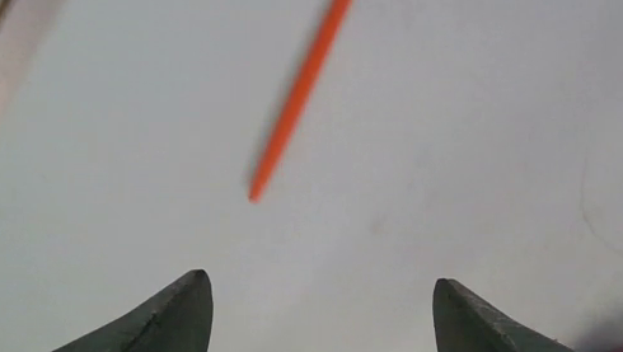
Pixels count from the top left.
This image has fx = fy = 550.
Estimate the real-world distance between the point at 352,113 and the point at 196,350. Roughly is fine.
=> 15 centimetres
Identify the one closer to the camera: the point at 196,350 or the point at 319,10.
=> the point at 196,350
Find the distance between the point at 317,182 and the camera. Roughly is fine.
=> 26 centimetres
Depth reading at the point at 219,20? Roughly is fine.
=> 24 centimetres
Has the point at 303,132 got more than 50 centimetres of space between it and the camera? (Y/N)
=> N
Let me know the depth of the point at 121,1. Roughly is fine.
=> 24 centimetres
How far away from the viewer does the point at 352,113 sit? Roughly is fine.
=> 25 centimetres
